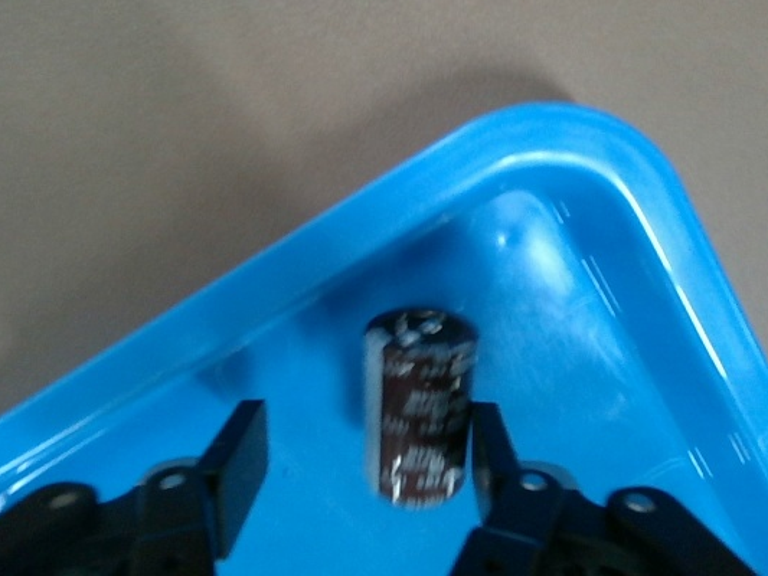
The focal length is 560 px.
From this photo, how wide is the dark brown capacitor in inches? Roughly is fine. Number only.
1
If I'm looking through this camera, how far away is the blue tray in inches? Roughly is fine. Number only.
5
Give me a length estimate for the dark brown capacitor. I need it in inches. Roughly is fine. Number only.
2
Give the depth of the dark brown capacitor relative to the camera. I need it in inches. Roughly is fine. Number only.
5
